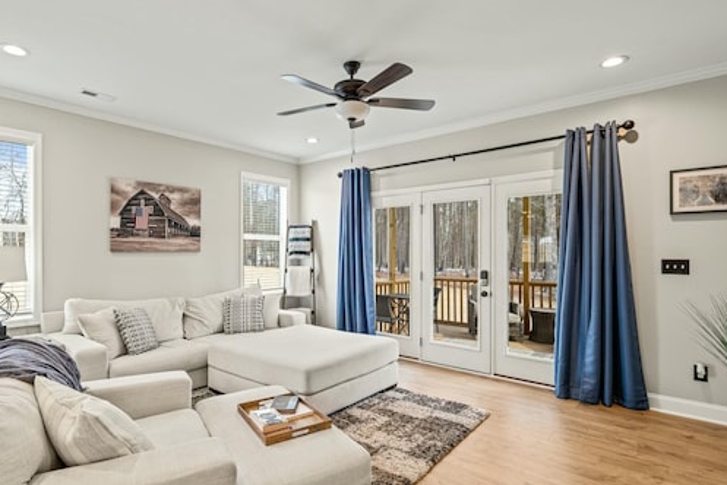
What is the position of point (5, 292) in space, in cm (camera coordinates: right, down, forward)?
(-313, 44, 332)

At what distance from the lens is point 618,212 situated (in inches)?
147

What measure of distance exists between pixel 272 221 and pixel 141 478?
4.84 metres

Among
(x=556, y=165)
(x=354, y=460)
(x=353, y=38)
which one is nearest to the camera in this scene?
(x=354, y=460)

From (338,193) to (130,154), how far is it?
2.66m

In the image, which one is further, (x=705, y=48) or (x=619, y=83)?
(x=619, y=83)

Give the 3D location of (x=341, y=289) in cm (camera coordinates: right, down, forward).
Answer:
(-32, 64, 551)

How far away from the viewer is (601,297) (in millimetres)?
3742

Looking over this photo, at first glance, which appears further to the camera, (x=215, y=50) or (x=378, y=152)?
(x=378, y=152)

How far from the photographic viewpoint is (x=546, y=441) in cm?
299

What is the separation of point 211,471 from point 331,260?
4.52 m

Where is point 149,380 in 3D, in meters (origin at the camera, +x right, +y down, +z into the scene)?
(-1.26, 0.81, 2.30)

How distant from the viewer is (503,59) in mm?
3204

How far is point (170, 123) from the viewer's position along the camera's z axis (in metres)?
4.37

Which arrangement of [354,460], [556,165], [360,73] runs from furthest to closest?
[556,165] > [360,73] > [354,460]

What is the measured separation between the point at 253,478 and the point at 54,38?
2.97 m

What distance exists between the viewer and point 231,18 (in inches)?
97.7

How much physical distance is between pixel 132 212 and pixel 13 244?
3.52ft

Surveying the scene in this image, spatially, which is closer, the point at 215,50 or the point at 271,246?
the point at 215,50

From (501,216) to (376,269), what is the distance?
1709 mm

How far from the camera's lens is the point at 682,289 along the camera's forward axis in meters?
3.62

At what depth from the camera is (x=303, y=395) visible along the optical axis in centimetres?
304

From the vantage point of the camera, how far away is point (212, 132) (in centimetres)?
474
